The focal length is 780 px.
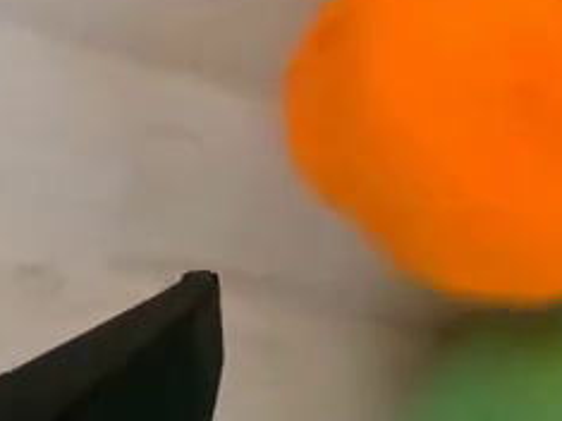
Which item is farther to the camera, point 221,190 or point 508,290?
point 221,190

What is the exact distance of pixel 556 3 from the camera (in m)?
0.11

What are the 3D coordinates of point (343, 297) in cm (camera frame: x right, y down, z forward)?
(1.6, 2.1, 19.0)

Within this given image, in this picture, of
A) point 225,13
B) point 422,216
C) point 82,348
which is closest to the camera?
point 82,348

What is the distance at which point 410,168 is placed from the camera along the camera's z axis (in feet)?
0.39

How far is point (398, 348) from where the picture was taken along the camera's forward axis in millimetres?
196

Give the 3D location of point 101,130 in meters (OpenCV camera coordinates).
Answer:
(-0.037, -0.017, 0.173)

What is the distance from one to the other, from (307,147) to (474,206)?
0.03 metres

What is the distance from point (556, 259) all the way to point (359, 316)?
0.07m

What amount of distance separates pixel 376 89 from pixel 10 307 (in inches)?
4.33

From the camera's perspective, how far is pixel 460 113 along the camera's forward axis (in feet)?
0.37

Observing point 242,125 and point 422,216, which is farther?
point 242,125

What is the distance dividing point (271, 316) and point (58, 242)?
50 millimetres

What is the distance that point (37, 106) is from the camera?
0.17 meters

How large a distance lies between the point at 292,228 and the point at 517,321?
0.06 meters

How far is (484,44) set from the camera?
0.11 metres

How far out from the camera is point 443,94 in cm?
11.3

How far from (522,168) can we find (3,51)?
0.11 m

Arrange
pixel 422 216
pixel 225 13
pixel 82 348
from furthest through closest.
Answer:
1. pixel 225 13
2. pixel 422 216
3. pixel 82 348

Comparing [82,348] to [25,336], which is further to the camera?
[25,336]

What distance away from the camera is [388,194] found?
0.403 ft

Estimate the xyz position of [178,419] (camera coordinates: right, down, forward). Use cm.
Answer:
(-1.1, 2.3, 9.2)

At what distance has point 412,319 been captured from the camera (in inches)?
7.58
